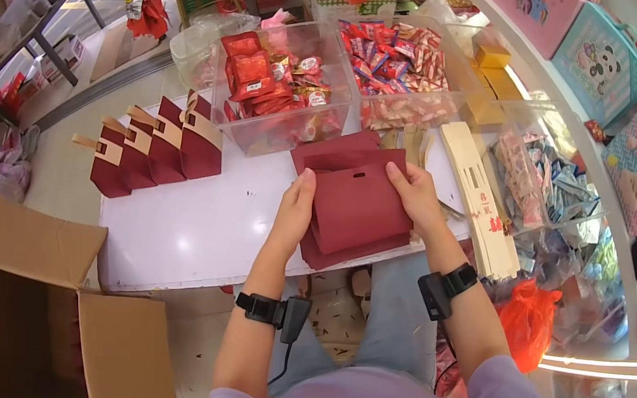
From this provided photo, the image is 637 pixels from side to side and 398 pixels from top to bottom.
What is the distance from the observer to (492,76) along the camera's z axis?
1.970 feet

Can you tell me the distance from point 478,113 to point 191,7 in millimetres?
2059

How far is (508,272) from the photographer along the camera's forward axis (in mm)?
465

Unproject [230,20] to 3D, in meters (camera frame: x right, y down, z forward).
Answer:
(-0.316, -0.630, 0.837)

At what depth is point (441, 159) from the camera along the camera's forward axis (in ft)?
1.882

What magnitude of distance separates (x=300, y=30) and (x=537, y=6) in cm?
91.0

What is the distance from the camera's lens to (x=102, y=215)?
1.818ft

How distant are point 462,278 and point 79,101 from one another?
2289 millimetres

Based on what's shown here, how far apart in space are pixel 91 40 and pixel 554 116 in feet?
10.355

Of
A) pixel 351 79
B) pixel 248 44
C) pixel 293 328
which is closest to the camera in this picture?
pixel 293 328

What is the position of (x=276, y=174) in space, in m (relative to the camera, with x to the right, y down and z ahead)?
(-0.086, -0.050, 0.575)

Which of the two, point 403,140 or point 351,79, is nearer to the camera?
point 351,79

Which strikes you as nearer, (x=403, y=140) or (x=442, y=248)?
(x=442, y=248)

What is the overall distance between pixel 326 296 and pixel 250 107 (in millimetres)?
685

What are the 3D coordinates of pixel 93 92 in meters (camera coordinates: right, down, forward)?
(-1.570, -0.721, 1.421)

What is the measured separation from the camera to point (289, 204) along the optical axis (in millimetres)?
403

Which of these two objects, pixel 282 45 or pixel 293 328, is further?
pixel 282 45

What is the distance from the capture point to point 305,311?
37.5 cm

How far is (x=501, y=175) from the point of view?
54.4cm

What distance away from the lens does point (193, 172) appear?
0.558m

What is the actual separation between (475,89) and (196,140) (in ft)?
1.903

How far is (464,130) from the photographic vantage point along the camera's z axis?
56.6 cm

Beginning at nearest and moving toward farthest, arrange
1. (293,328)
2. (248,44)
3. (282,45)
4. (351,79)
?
(293,328), (351,79), (248,44), (282,45)
